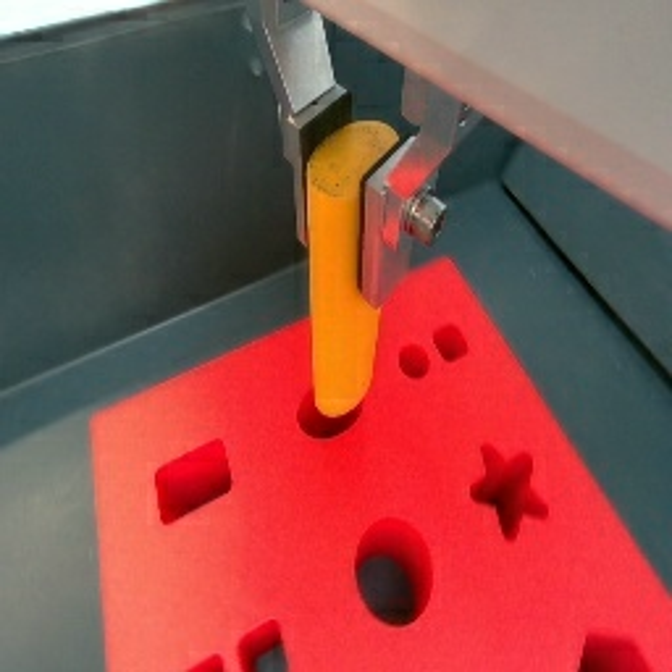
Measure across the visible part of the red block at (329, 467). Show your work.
Physical size ≈ 24.5 cm
Edge pixels: (95, 467), (584, 467)
Size in the image = 584 − 95 = 489 px
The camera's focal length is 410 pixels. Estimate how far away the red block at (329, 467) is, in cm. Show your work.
Distance from the camera = focal length × physical size ÷ size in the image = 410 × 24.5 ÷ 489 = 20.5 cm
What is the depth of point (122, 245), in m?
0.272
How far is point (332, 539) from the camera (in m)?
0.188
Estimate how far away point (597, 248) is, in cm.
31.9
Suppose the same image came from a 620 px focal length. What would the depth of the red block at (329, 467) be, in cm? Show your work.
Distance from the camera = focal length × physical size ÷ size in the image = 620 × 24.5 ÷ 489 = 31.1 cm
